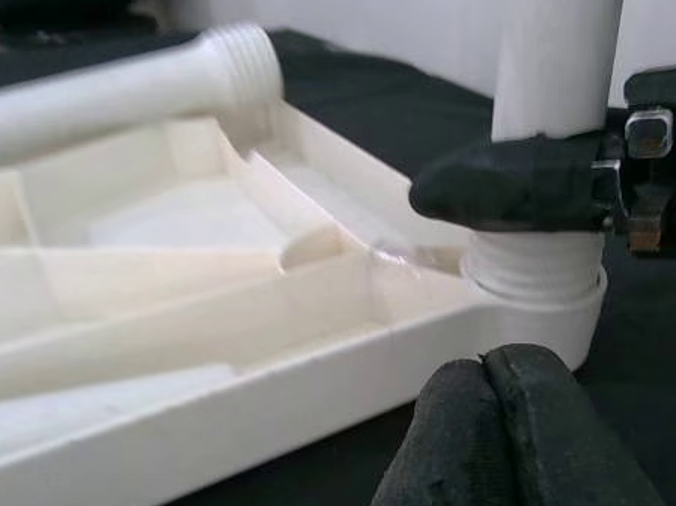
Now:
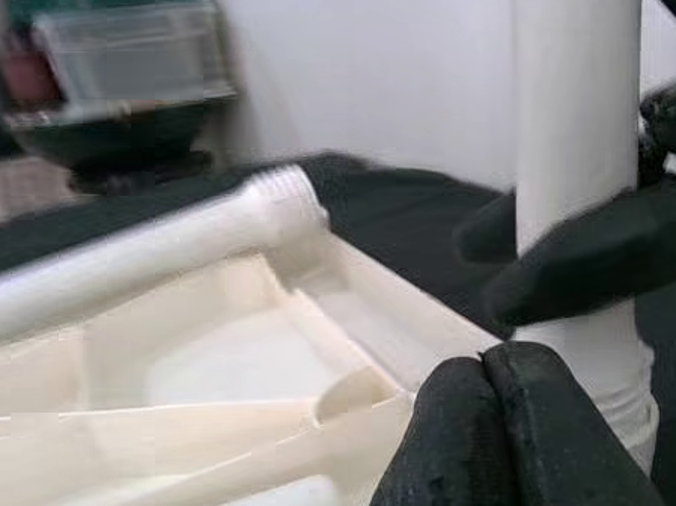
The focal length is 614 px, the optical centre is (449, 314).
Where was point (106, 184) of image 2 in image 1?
[32, 39]
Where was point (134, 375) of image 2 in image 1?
[76, 229]
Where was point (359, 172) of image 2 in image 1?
[317, 52]
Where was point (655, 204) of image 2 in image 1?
moved
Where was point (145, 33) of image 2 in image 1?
out of view
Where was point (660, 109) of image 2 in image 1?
moved
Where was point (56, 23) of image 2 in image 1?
out of view
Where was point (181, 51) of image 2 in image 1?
out of view
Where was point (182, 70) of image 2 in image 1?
out of view
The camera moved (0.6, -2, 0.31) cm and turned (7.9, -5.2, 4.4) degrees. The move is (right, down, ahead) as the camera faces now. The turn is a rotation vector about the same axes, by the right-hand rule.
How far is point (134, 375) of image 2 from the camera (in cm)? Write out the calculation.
Same point in image 1: (76, 229)
Lens distortion: small
With the camera's turn undone = (76, 229) rotated by (-7.9, 5.2, -4.4) degrees = (149, 341)
Shift in y = 341 − 375 = -34 px
Pixels from centre = 341 − 314 = 27 px
Depth = (focal length × move down − pixels from centre × move ahead) / shift = (614 × (-2) − 27 × 0.31) / (-34) = (-1228 − 8.37) / (-34) = -1236.37 / (-34) = 36.4 cm
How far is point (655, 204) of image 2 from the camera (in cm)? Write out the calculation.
Same point in image 1: it moved, so can't triangulate
Depth ≈ 16.5 cm
